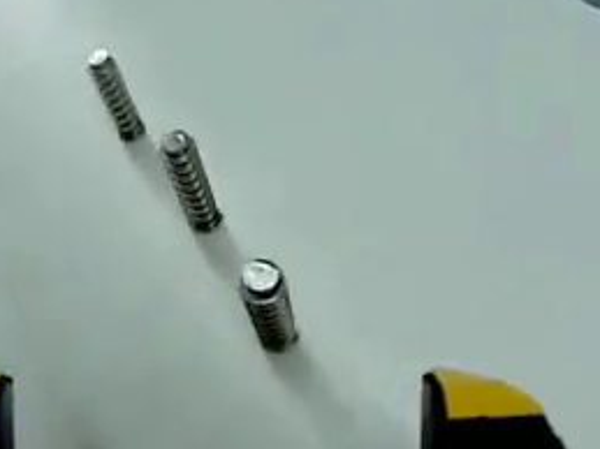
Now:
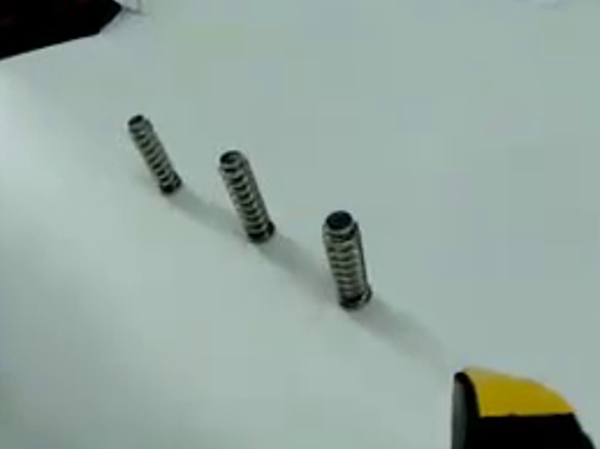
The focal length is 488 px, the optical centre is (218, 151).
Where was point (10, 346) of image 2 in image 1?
out of view
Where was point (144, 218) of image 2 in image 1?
[94, 166]
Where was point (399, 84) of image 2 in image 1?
[422, 79]
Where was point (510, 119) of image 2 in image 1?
[534, 167]
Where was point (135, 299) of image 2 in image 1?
[57, 256]
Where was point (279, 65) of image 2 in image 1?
[296, 15]
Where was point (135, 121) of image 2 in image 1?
[103, 65]
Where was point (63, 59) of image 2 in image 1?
out of view
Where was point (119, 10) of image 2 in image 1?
out of view
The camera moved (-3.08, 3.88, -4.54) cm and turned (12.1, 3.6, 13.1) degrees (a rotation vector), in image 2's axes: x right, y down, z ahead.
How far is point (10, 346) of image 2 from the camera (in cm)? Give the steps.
Same point in image 1: out of view, so can't triangulate
Depth ≈ 25.9 cm
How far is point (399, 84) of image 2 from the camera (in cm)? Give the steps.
Same point in image 1: (422, 79)
Lens distortion: too large to triangulate
Depth ≈ 32.9 cm
